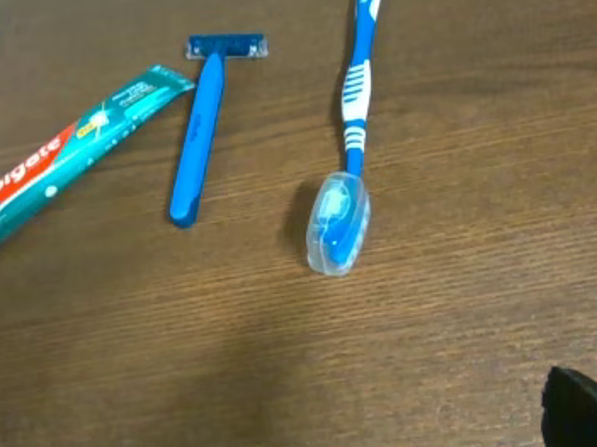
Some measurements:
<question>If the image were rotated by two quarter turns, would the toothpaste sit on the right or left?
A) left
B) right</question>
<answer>B</answer>
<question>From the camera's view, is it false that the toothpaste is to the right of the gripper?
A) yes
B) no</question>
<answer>A</answer>
